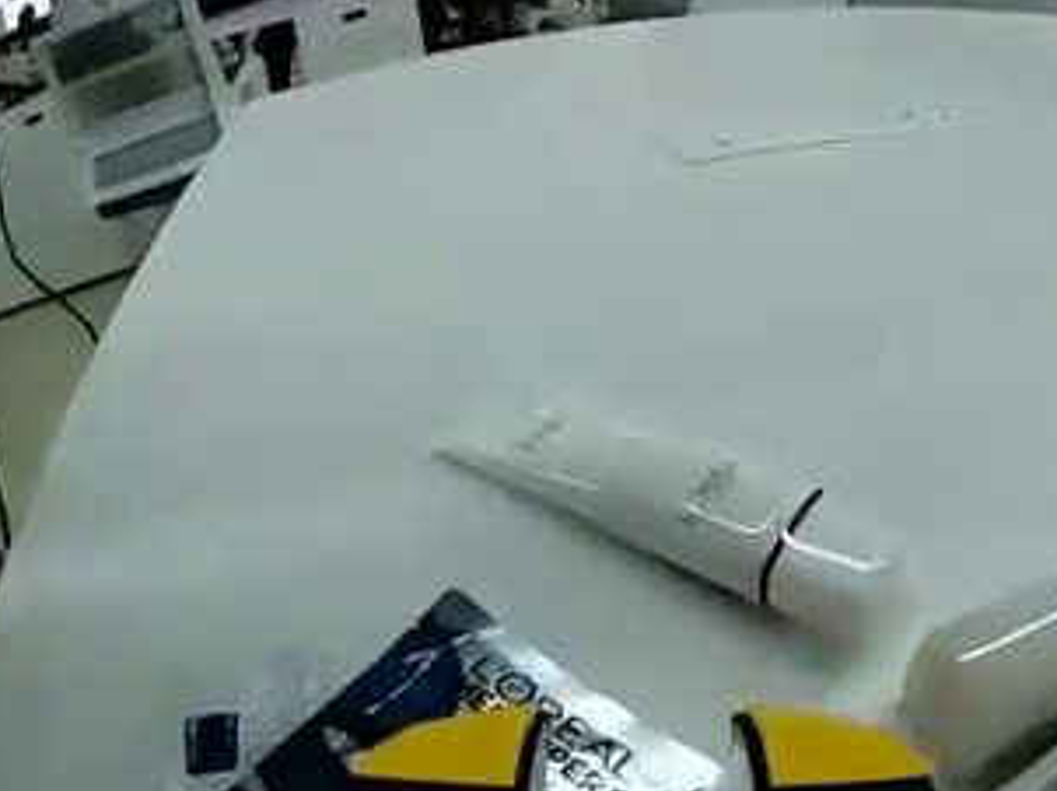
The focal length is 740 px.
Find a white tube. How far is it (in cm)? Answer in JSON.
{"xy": [750, 530], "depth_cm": 22.8}
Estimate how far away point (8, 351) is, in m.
1.983
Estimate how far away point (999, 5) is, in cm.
262.1
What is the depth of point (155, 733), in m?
0.204
